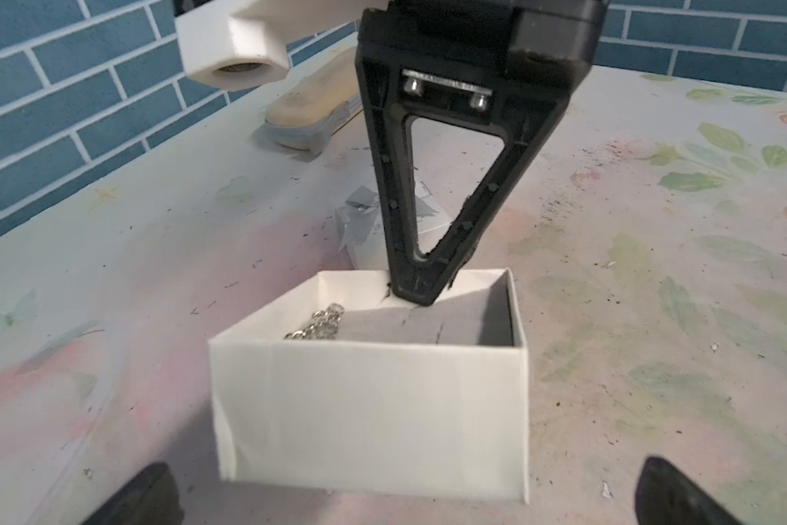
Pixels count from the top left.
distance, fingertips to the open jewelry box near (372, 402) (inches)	0.6
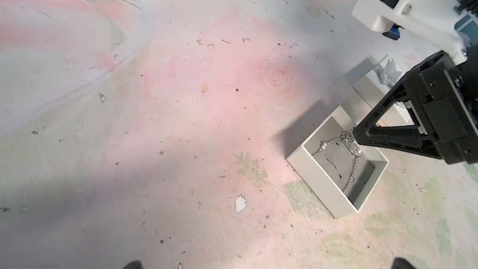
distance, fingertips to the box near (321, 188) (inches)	5.9
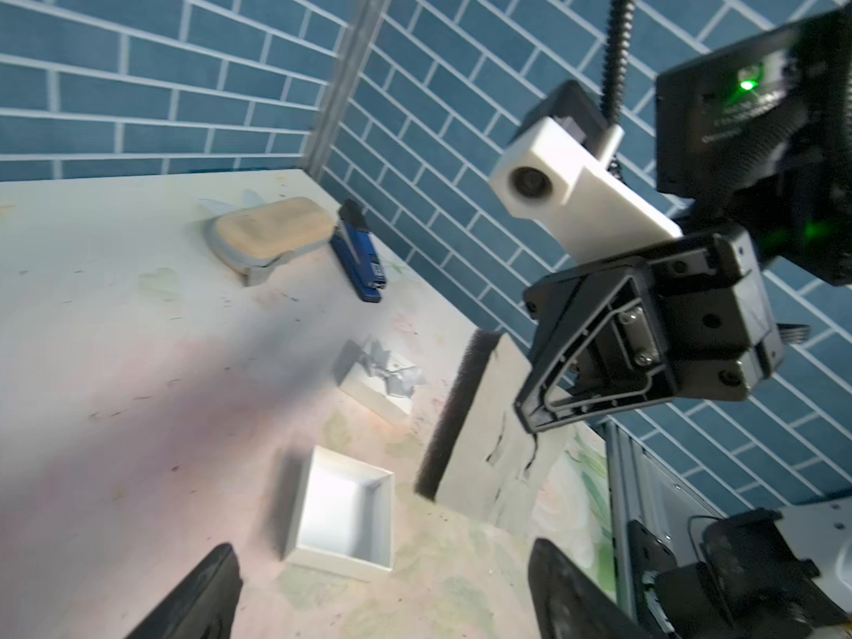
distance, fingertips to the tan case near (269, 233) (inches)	14.6
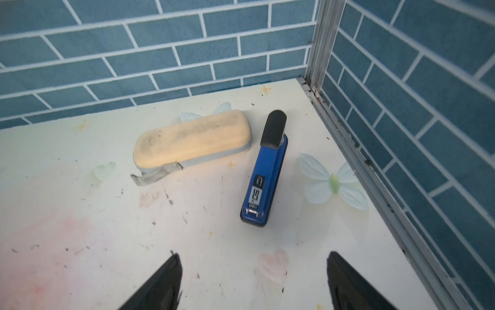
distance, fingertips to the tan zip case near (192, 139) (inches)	8.2
